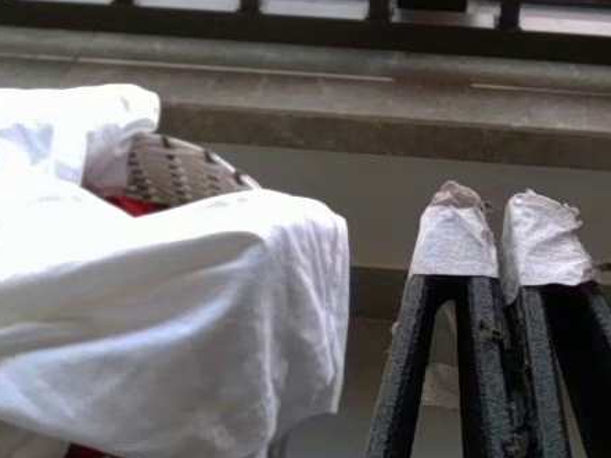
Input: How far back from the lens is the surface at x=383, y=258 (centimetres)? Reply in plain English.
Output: The depth of the surface at x=383, y=258 is 100.9 centimetres.
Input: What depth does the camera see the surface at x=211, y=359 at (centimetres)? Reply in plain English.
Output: The camera is separated from the surface at x=211, y=359 by 48.0 centimetres.
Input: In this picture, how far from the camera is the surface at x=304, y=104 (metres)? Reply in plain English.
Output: The surface at x=304, y=104 has a depth from the camera of 0.900 metres.
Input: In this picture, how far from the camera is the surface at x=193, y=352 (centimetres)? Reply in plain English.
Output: The depth of the surface at x=193, y=352 is 47.9 centimetres.
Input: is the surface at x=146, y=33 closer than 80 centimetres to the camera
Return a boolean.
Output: False
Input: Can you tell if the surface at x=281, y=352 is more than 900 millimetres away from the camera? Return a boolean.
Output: False
